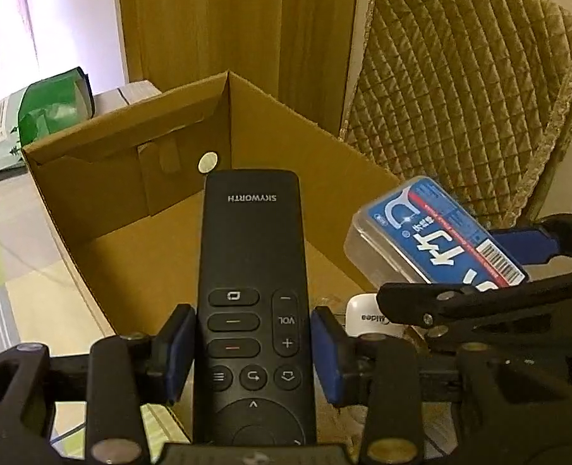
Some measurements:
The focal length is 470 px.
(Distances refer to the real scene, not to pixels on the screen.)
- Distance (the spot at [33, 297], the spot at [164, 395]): 350 millimetres
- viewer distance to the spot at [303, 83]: 930 millimetres
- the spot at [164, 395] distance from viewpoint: 102 millimetres
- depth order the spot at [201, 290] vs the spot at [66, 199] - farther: the spot at [66, 199]
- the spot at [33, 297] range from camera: 386 millimetres
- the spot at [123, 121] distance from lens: 380 millimetres
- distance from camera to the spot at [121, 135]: 386 millimetres
